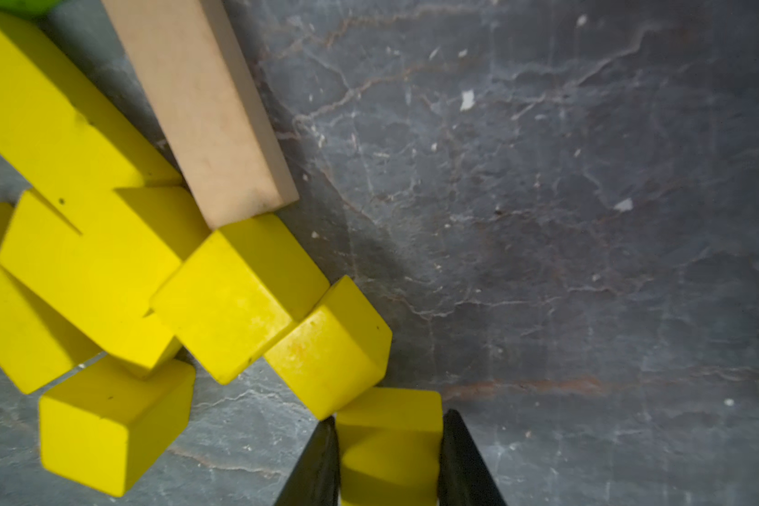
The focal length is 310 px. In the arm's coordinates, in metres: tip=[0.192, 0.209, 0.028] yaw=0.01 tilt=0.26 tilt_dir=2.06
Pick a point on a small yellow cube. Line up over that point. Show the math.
Small yellow cube: at (389, 455)
Where the gripper would land: (385, 440)
Error right in the picture ≈ 0.002 m
Error up in the picture ≈ 0.003 m
Picture right, in the arm's axes = (cos(yaw), sin(yaw)) = (cos(0.01), sin(0.01)) = (1.000, 0.010)
Picture up, in the arm's axes = (-sin(yaw), cos(yaw)) = (-0.010, 1.000)
Move = error right * picture right + error up * picture up = 0.002 * (1.000, 0.010) + 0.003 * (-0.010, 1.000) = (0.002, 0.003) m
Goal = tip + move = (0.192, 0.209) + (0.002, 0.003) = (0.194, 0.212) m
Distance to move = sqrt(0.002^2 + 0.003^2) = 0.004 m
Lined up before the move (within 0.02 m)? 0.004 < 0.02, so yes
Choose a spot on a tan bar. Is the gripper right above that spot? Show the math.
Tan bar: at (204, 104)
Where the gripper would land: (385, 440)
Error right in the picture ≈ -0.049 m
Error up in the picture ≈ 0.090 m
Picture right, in the arm's axes = (cos(yaw), sin(yaw)) = (cos(0.01), sin(0.01)) = (1.000, 0.010)
Picture up, in the arm's axes = (-sin(yaw), cos(yaw)) = (-0.010, 1.000)
Move = error right * picture right + error up * picture up = -0.049 * (1.000, 0.010) + 0.090 * (-0.010, 1.000) = (-0.050, 0.090) m
Goal = tip + move = (0.192, 0.209) + (-0.050, 0.090) = (0.142, 0.299) m
Distance to move = sqrt((-0.050)^2 + 0.090^2) = 0.103 m
Lined up (within 0.02 m)? 0.103 >= 0.02, so no
